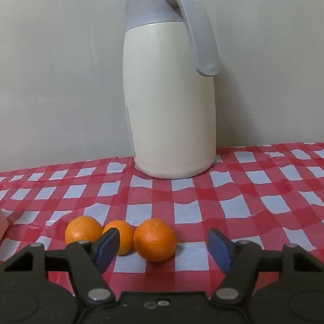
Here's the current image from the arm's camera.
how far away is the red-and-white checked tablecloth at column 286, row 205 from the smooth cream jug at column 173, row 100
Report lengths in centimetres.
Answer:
18.4 cm
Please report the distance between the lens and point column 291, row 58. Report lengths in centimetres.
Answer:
33.2 cm
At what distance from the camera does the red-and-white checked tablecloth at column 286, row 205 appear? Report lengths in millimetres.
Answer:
222 mm
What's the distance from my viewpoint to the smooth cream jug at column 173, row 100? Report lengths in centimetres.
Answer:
25.2 cm
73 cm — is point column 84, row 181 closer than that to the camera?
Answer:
yes
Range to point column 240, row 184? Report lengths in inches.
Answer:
10.6 in
